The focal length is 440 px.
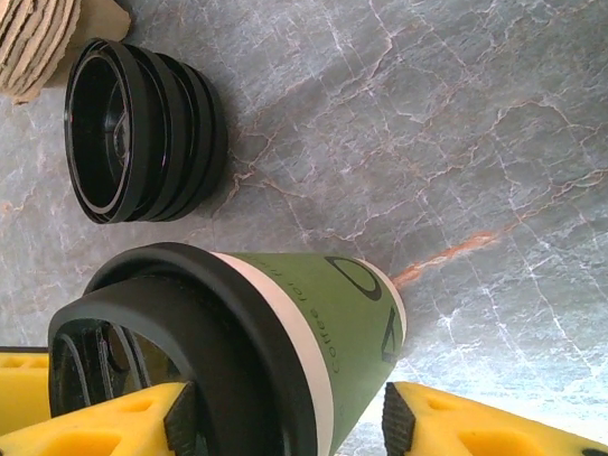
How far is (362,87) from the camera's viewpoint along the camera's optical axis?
205 millimetres

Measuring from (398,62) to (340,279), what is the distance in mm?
106

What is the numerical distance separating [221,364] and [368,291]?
82mm

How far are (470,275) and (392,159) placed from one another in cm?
6.0

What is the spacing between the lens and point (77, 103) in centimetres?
23.5

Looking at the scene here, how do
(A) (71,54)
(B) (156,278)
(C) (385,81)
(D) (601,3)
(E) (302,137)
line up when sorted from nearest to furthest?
(B) (156,278) → (D) (601,3) → (C) (385,81) → (E) (302,137) → (A) (71,54)

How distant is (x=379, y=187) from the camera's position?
203 mm

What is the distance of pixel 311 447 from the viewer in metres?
0.097

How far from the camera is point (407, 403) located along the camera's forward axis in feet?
0.257

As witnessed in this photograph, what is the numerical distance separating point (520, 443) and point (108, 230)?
29.9cm

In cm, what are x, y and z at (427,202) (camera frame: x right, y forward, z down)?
(5.3, 19.2, -1.1)

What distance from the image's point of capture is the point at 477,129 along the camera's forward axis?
180 millimetres

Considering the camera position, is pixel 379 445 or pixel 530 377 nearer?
pixel 530 377

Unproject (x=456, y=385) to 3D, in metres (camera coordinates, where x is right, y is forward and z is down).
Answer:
(0.066, 0.190, 0.068)

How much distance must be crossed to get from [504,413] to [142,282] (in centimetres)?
8.5

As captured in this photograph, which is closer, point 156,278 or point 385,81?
point 156,278

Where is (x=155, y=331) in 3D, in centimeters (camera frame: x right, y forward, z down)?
(-3.3, 9.5, 2.3)

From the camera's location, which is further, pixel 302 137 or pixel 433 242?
pixel 302 137

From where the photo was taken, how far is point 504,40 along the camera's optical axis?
0.174 metres

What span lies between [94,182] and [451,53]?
0.634 feet

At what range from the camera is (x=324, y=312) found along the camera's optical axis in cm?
12.3

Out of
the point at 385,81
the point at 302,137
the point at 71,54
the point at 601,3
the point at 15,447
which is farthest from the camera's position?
the point at 71,54

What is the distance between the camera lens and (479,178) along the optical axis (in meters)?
0.181
